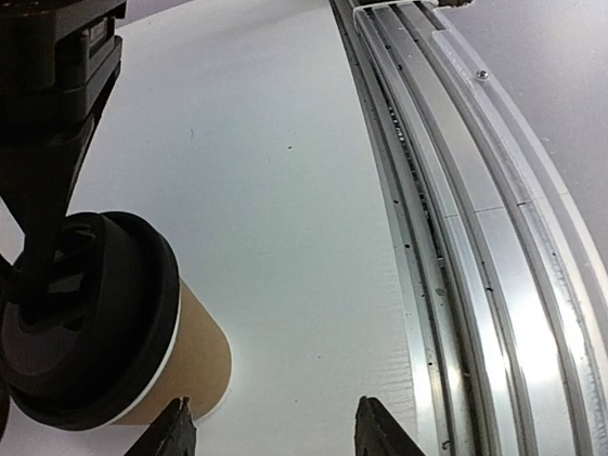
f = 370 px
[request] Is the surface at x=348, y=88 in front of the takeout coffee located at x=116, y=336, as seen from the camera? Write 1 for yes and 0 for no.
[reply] 0
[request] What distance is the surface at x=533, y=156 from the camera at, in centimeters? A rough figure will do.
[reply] 21 centimeters
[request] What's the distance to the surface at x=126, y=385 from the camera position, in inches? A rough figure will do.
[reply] 4 inches
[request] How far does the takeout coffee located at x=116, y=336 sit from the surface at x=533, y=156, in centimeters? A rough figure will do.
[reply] 25 centimeters
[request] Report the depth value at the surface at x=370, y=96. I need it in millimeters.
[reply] 298 millimeters
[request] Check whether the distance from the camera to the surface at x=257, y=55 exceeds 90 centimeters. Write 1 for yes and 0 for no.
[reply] 0
